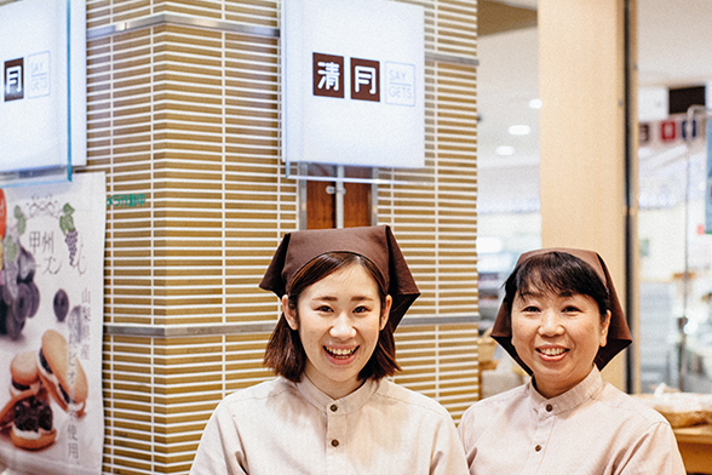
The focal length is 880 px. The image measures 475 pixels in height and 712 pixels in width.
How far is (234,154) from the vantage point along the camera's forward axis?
3103mm

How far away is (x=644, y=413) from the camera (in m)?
2.04

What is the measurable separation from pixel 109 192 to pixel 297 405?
1423 mm

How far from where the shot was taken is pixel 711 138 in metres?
6.07

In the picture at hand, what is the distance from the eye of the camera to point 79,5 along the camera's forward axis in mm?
3181

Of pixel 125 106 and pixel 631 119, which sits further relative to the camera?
pixel 631 119

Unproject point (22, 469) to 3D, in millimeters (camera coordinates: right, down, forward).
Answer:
(-1272, 885, 3349)

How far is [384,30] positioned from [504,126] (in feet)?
31.0

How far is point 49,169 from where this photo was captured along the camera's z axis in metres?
3.23

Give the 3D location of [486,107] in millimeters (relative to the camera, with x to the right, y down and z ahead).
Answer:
(1627, -1626, 10940)

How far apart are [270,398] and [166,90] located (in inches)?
52.5

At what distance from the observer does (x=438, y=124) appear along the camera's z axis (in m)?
3.57

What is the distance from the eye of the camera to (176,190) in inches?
117

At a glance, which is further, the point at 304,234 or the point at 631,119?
the point at 631,119

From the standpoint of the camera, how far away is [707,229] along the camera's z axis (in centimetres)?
602

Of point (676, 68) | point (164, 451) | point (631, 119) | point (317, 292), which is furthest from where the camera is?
point (676, 68)

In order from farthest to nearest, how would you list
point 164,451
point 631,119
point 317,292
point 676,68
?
1. point 676,68
2. point 631,119
3. point 164,451
4. point 317,292

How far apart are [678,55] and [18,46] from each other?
6.80 m

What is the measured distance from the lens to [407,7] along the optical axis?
3379 millimetres

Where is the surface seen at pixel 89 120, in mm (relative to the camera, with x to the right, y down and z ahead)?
(-966, -422, 3200)

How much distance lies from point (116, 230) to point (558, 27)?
114 inches

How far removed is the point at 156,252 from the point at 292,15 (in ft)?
3.16

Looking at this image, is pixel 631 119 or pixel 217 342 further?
pixel 631 119
